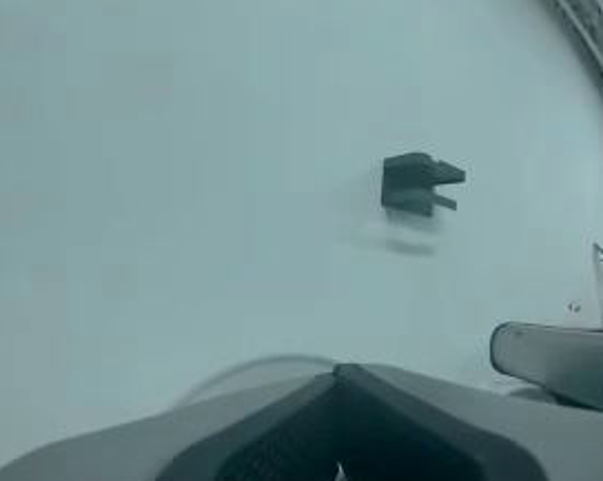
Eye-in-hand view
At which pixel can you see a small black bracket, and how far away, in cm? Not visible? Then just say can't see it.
(420, 180), 61.9cm

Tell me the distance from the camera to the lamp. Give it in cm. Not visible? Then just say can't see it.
can't see it

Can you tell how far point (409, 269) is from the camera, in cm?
68.7

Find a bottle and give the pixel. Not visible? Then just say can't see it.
can't see it

